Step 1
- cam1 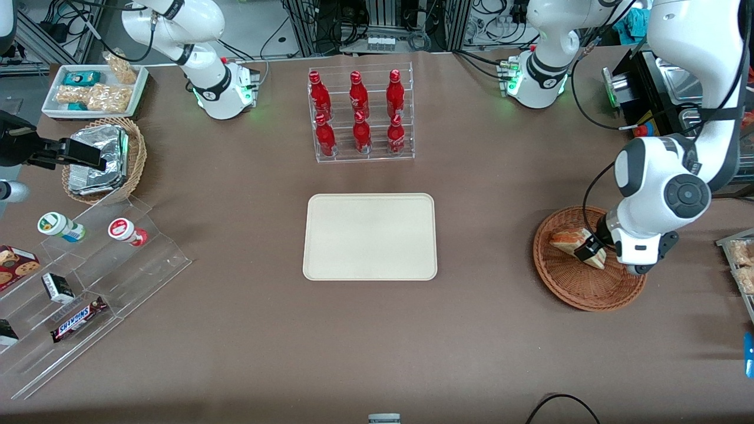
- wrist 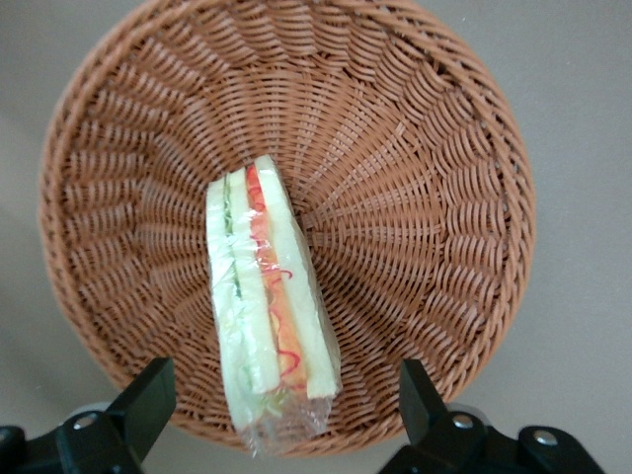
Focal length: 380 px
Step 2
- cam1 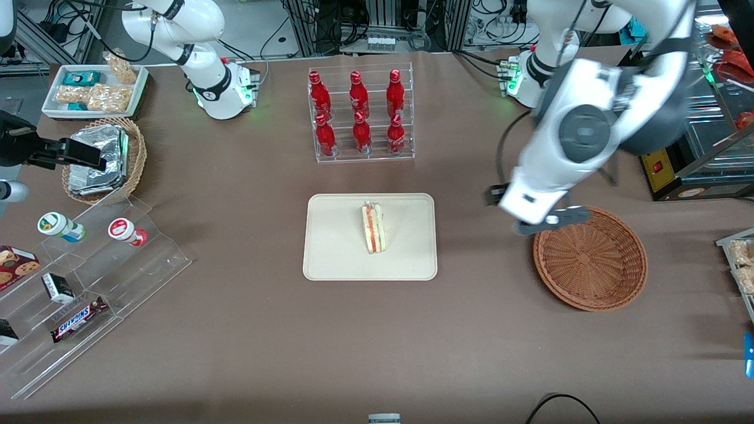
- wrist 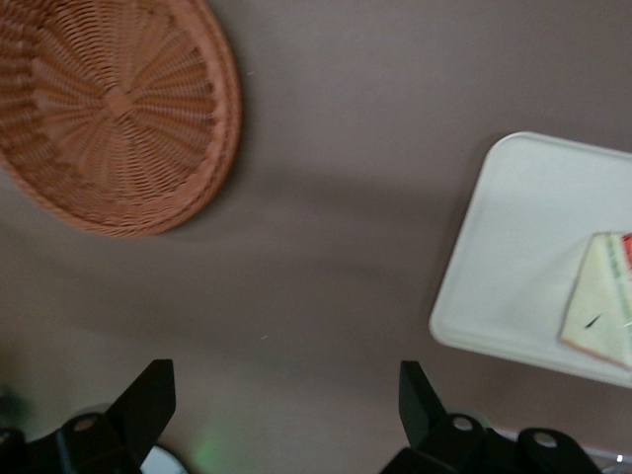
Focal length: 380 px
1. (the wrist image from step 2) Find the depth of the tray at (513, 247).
443 millimetres
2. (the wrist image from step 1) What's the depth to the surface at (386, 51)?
218 millimetres
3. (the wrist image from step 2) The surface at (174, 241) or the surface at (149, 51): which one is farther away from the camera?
The surface at (174, 241)
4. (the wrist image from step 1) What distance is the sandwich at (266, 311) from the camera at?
184 millimetres
